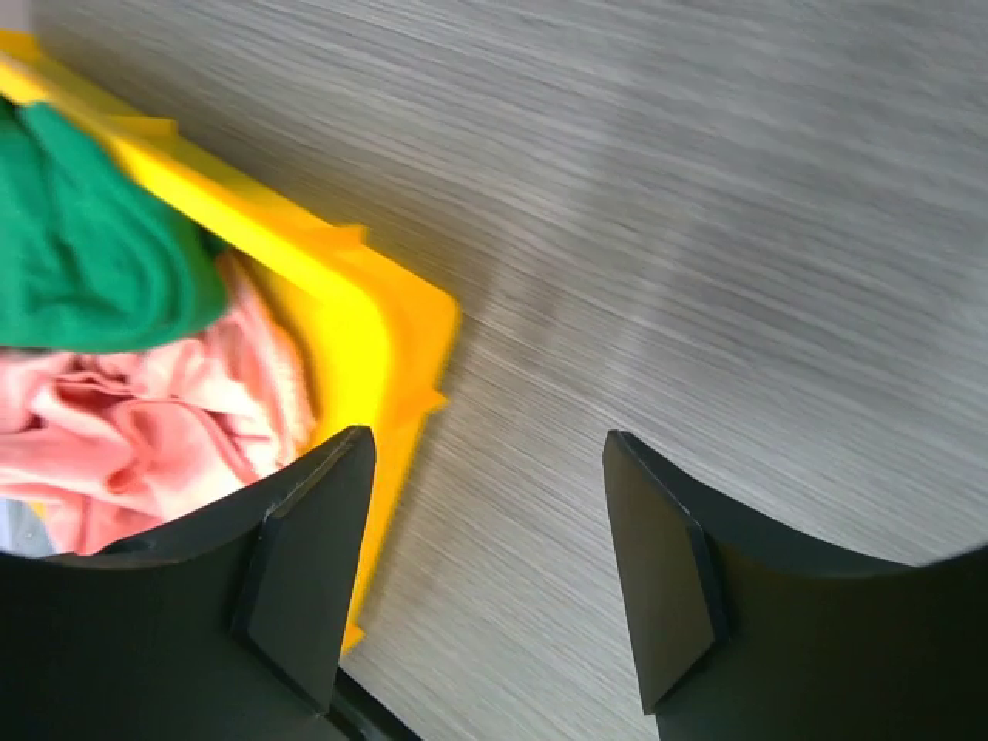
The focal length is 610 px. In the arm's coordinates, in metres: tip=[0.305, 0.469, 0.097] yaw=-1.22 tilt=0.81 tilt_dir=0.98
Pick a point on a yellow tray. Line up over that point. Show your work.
Yellow tray: pixel (372, 328)
Where the gripper would land: (603, 377)
Offset right in the image ≈ -0.049 m
Offset up in the image ≈ 0.021 m
Image right, in the arm's axes = (cos(yaw), sin(yaw)) = (cos(-1.22), sin(-1.22)) = (0.344, -0.939)
Image up, in the arm's axes = (-sin(yaw), cos(yaw)) = (0.939, 0.344)
Move = offset right * image right + offset up * image up = -0.049 * (0.344, -0.939) + 0.021 * (0.939, 0.344) = (0.003, 0.053) m
Goal = tip + move = (0.305, 0.469) + (0.003, 0.053) = (0.308, 0.522) m
Length of the move = sqrt(0.003^2 + 0.053^2) = 0.053 m
Already lined up (within 0.02 m)? 0.053 >= 0.02, so no
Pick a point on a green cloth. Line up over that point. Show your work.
Green cloth: pixel (108, 270)
Where the gripper would land: (603, 377)
Offset right in the image ≈ -0.187 m
Offset up in the image ≈ 0.032 m
Image right, in the arm's axes = (cos(yaw), sin(yaw)) = (cos(-1.22), sin(-1.22)) = (0.344, -0.939)
Image up, in the arm's axes = (-sin(yaw), cos(yaw)) = (0.939, 0.344)
Move = offset right * image right + offset up * image up = -0.187 * (0.344, -0.939) + 0.032 * (0.939, 0.344) = (-0.034, 0.187) m
Goal = tip + move = (0.305, 0.469) + (-0.034, 0.187) = (0.271, 0.656) m
Length of the move = sqrt((-0.034)^2 + 0.187^2) = 0.190 m
Already lined up (within 0.02 m)? 0.190 >= 0.02, so no
